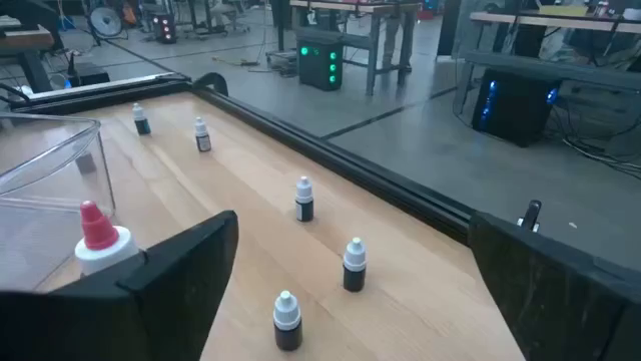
Judging by eye, the surface at column 223, row 43 is 391 centimeters from the camera.
Judging by eye, the surface at column 546, row 131 is 209 centimeters from the camera.
Along the camera's viewing axis, the surface at column 450, row 185 is 158 centimeters out.
The depth at the surface at column 618, row 179 is 161 centimeters.
The photo places the surface at column 470, row 61 at a depth of 206 centimeters.
The surface at column 368, row 307 appears at a camera distance of 24 centimeters.
The segment joining the surface at column 618, row 179 and the surface at column 546, row 131 has a length of 58 centimeters.
